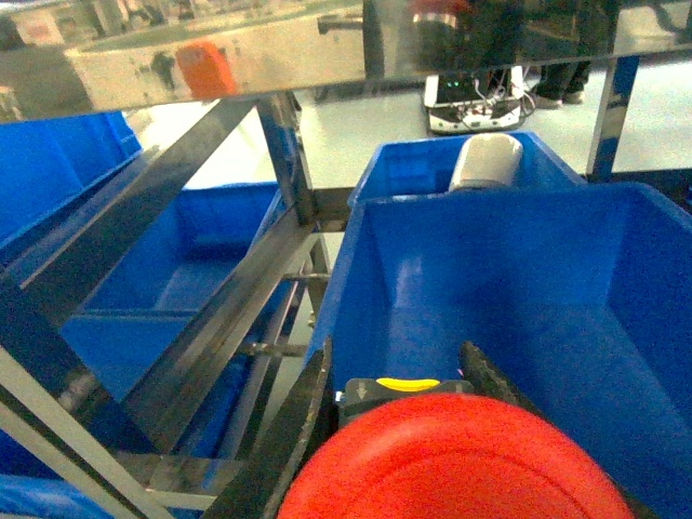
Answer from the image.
How much is the distance from pixel 292,236 to pixel 594,307?
Options: 65 cm | 111 cm
65 cm
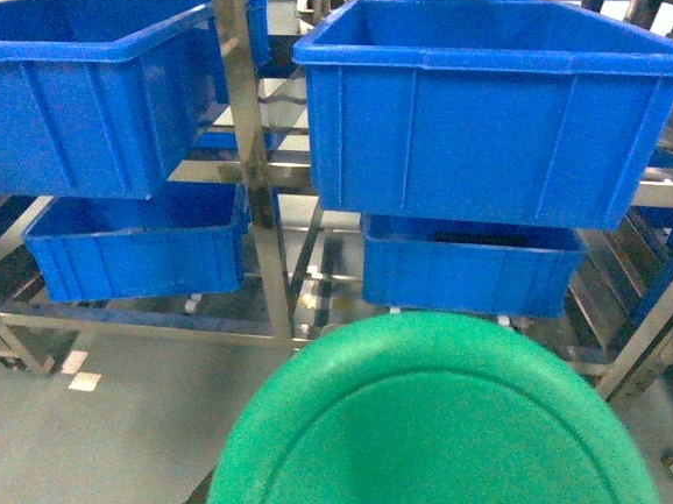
How much is the distance from pixel 49,325 to pixel 5,382?
Options: 21 cm | 34 cm
34 cm
